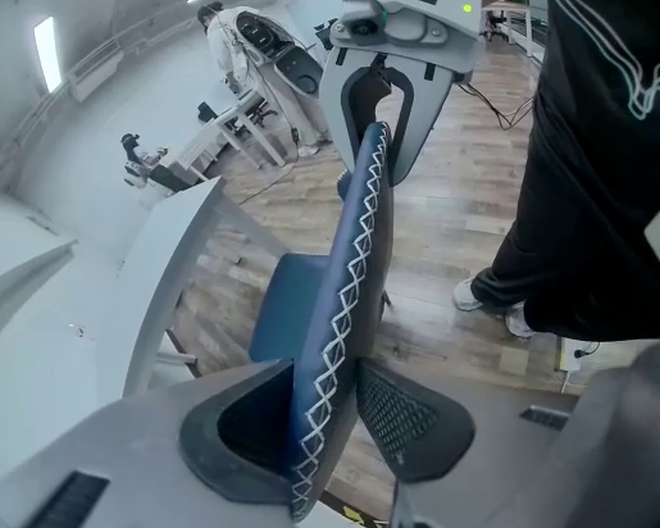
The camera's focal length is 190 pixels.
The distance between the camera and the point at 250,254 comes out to 1.51 meters.
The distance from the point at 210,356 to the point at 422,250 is 1.58 meters.
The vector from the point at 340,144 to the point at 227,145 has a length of 5.01 meters.
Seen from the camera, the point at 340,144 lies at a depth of 0.15 meters.
